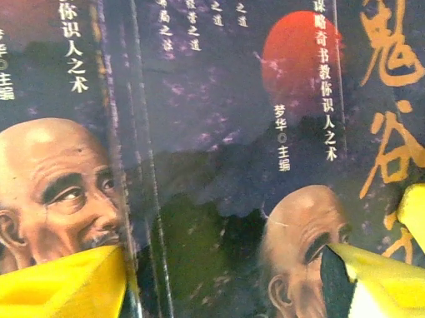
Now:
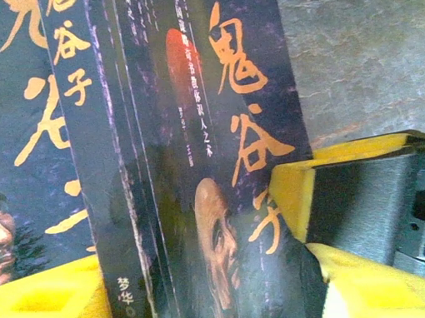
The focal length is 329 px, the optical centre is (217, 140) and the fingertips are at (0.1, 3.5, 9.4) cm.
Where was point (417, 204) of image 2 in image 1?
out of view
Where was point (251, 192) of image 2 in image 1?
[383, 208]
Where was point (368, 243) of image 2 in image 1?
out of view
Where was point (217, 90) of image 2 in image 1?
[361, 80]
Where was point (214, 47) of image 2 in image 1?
[366, 27]
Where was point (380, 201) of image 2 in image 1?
out of view
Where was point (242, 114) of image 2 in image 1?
[389, 112]
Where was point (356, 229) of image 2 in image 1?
out of view
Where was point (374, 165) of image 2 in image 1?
out of view
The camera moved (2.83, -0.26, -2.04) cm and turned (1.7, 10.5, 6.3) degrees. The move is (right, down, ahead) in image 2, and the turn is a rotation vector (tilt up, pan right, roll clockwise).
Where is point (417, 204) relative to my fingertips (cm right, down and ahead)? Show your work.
In image 1: out of view, so can't triangulate
Depth: about 12.1 cm
Right of the camera: about 7.5 cm
Down from the camera: about 2.4 cm
Offset = (right, down, depth) - fingertips = (7.5, 2.4, 12.1) - (0.1, 3.5, 9.4) = (7.4, -1.1, 2.7) cm
Would closing now pinch that exact spot? no
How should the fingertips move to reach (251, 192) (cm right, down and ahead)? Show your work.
In image 1: (383, 208)
Lens distortion: small
Without the rotation = (383, 208) rotated by (-1.7, -10.5, -6.3) degrees = (320, 199)
Parallax in x = 320 - 251 = 69 px
Pixels from centre = 320 - 217 = 103 px
Depth = (focal length * move right - pixels from centre * move ahead) / parallax = (329 * 2.83 - 103 * (-2.04)) / 69 = (931.07 - (-210.12)) / 69 = 1141.19 / 69 = 16.5 cm
Right of the camera = (x - centre x) * depth / focal length = (251 - 217) * 16.5 / 329 = 1.7 cm
Down from the camera = (y - centre y) * depth / focal length = (192 - 140) * 16.5 / 329 = 2.6 cm
Offset = (right, down, depth) - fingertips = (1.7, 2.6, 16.5) - (0.1, 3.5, 9.4) = (1.6, -0.9, 7.1) cm
Would closing now pinch that exact spot? no
